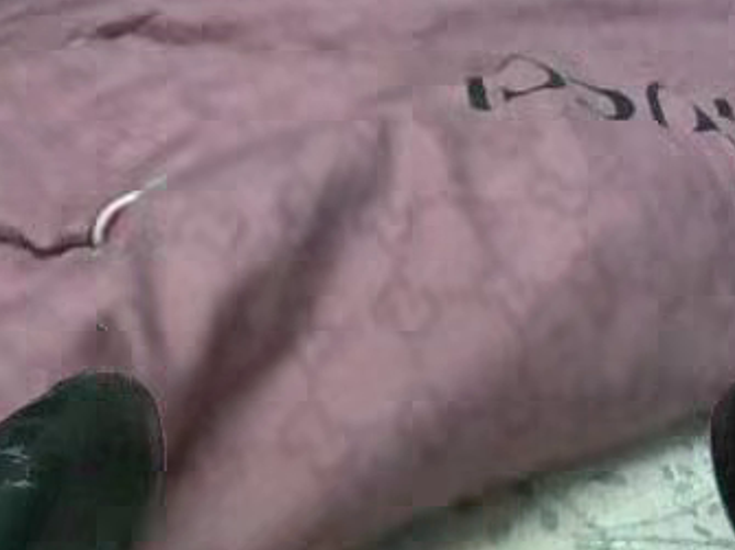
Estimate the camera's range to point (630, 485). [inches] Approximately 9 inches.
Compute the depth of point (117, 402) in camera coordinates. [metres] Close to 0.09 metres.
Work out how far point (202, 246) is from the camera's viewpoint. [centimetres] Somewhere near 18 centimetres.
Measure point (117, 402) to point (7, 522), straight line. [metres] Around 0.03 metres, point to point.
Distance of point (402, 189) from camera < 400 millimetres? yes
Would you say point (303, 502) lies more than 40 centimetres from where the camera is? no
